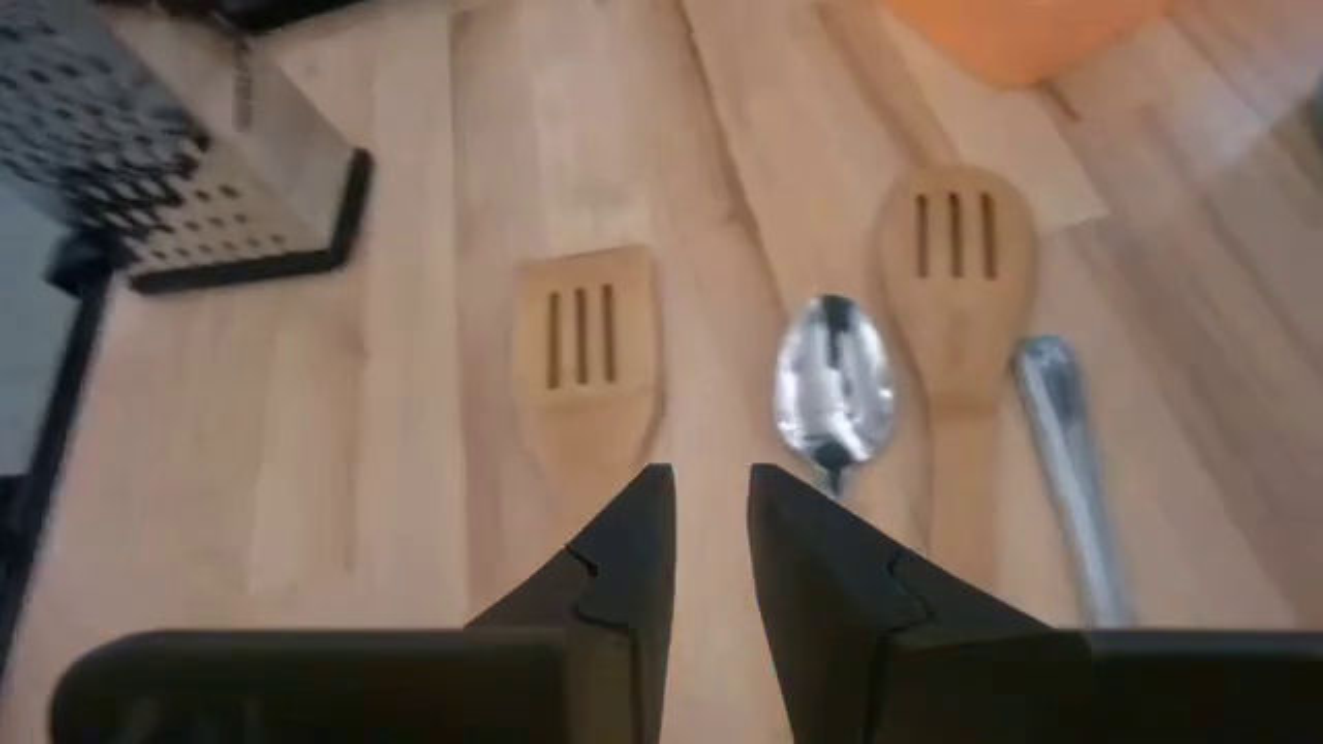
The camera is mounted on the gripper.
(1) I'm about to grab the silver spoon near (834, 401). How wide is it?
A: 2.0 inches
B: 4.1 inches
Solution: A
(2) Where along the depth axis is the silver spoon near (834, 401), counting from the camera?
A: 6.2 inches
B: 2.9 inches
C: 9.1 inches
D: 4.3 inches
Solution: C
